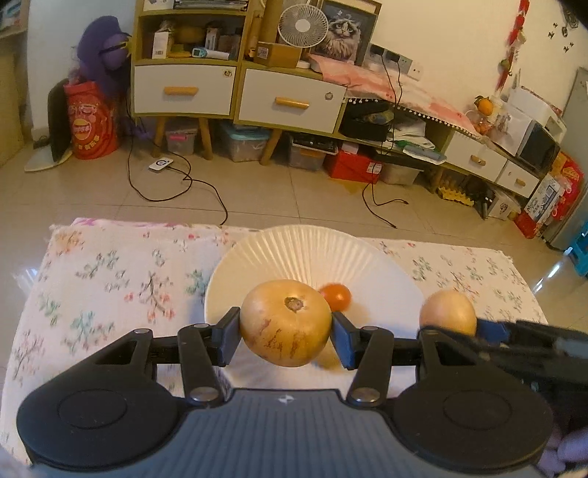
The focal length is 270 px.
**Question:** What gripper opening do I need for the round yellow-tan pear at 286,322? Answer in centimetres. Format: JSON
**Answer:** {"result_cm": 5}

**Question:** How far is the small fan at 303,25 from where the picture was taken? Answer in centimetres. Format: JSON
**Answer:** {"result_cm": 74}

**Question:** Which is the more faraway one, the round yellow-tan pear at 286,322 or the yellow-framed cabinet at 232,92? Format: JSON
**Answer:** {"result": "yellow-framed cabinet"}

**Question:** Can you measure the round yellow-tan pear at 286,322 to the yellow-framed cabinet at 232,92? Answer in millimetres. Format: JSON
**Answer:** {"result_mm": 904}

